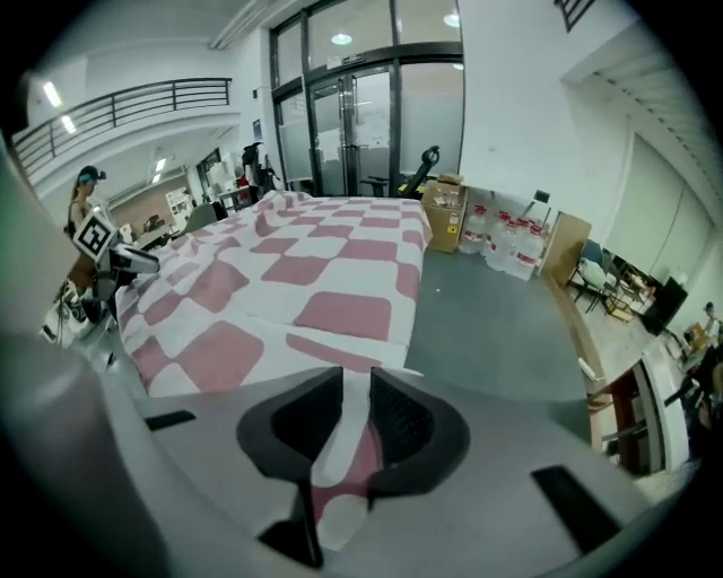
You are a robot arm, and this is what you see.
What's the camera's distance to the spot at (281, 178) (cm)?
Approximately 315.0 cm.
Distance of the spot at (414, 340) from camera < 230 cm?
yep
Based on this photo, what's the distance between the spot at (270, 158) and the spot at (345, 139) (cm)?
Best guess: 163.4 cm.
